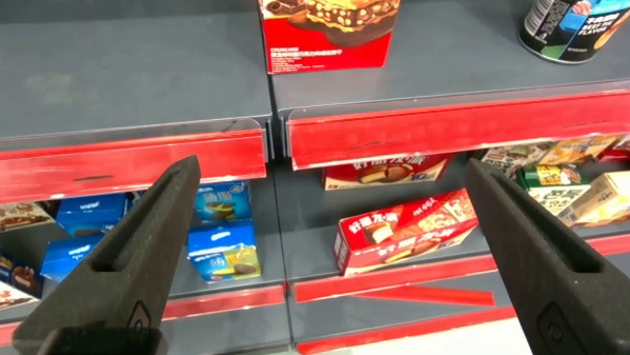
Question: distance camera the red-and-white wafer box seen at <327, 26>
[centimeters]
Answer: The depth of the red-and-white wafer box seen at <327, 26> is 24.3cm.

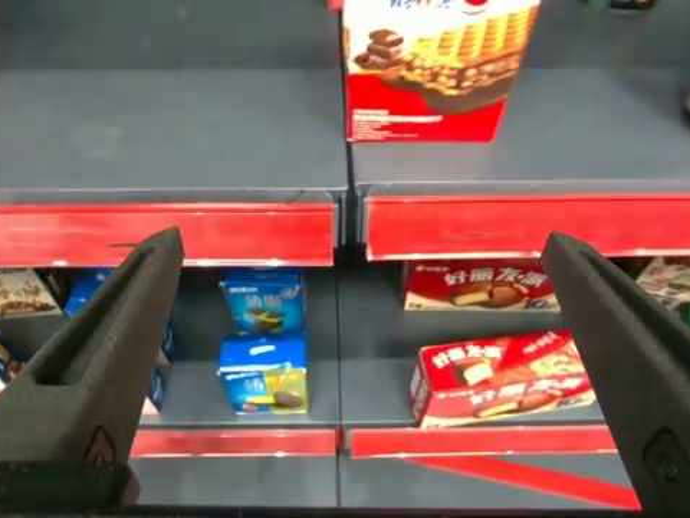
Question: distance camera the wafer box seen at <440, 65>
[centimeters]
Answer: The depth of the wafer box seen at <440, 65> is 26.2cm.

